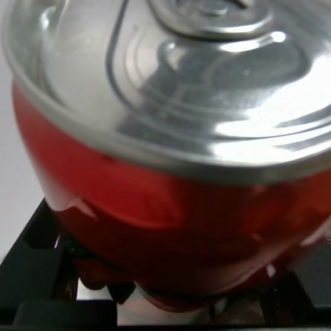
Let me check the distance from the surface at (5,152) to the surface at (13,214).
A: 7 inches
B: 4 inches
C: 14 inches
=> B
Give the depth of the surface at (6,50) relative to the camera.
A: 55 inches
B: 26 inches
C: 6 inches
D: 12 inches
=> D
Tell me how far into the scene the surface at (12,177) sits, measured from the camera.
A: 4 inches
B: 2 inches
C: 8 inches
D: 15 inches
=> D
Need depth of the surface at (7,114) from the camera.
A: 7 inches
B: 4 inches
C: 14 inches
D: 2 inches
=> C
Is the surface at (5,152) more than 30 inches from where the picture was taken?
A: No
B: Yes
=> A
Could you estimate how far the surface at (13,214) is from the camera?
A: 22 inches
B: 45 inches
C: 16 inches
D: 32 inches
=> C
what's the real distance the surface at (12,177) to the surface at (7,114)
A: 13 inches
B: 3 inches
C: 7 inches
D: 26 inches
=> B
